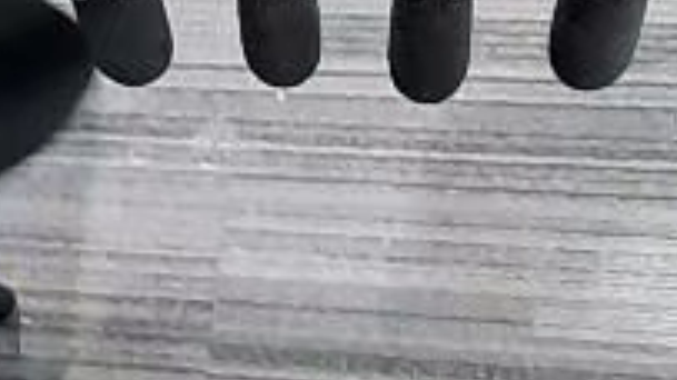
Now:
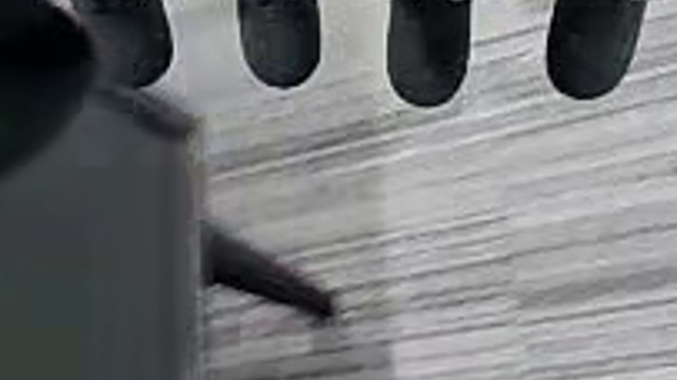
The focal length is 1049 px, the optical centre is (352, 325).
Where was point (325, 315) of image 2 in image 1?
[0, 317]
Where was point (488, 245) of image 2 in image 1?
[192, 284]
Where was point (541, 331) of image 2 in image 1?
out of view
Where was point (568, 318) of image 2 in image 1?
out of view
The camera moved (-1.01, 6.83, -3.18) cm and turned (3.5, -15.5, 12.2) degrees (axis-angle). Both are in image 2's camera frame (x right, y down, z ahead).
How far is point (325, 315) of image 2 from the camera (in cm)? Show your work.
In image 1: (0, 317)
Lens distortion: small
With the camera's turn undone = (0, 317) rotated by (-3.5, 15.5, -12.2) degrees = (306, 422)
Parallax in y = 422 - 315 = 107 px
Pixels from centre = 422 - 325 = 97 px
Depth = (focal length * move down - pixels from centre * move ahead) / parallax = (1049 * 6.83 - 97 * (-3.18)) / 107 = (7164.67 - (-308.46)) / 107 = 7473.13 / 107 = 69.8 cm
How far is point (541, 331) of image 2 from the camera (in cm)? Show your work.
In image 1: out of view, so can't triangulate
Depth ≈ 63.8 cm
